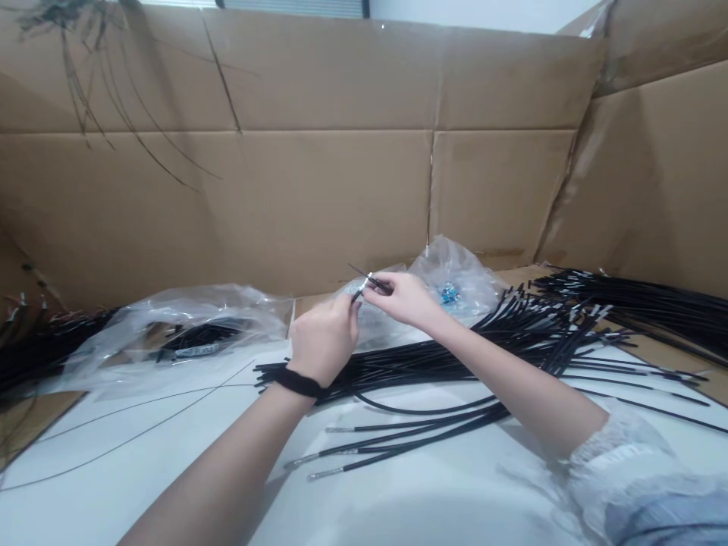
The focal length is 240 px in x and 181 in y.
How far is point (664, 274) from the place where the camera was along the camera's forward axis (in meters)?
0.452

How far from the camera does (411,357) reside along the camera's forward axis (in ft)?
1.141

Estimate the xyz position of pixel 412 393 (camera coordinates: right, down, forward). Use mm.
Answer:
(65, 213, 315)

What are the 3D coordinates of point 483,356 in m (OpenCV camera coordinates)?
(0.117, 0.107, 0.227)

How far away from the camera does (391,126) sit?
17.85 inches

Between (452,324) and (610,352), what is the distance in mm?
338

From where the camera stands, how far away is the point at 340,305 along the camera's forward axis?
254 mm

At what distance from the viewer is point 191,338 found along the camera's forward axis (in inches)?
18.15

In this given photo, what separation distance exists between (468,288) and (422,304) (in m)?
0.308

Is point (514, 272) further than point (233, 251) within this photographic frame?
Yes

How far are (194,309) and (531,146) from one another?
782 mm

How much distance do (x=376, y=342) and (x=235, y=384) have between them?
227mm

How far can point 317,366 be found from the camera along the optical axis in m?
0.228

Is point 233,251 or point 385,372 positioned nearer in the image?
point 385,372

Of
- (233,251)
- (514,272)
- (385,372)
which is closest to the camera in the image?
(385,372)

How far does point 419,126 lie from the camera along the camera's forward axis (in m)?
0.458

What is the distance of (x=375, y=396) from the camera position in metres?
0.315

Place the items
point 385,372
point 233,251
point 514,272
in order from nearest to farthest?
point 385,372
point 233,251
point 514,272

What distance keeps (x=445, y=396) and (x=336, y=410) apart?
143 millimetres

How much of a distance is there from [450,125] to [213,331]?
708 millimetres

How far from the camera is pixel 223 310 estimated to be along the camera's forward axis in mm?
376

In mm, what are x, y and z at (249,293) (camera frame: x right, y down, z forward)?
(-217, 51, 472)
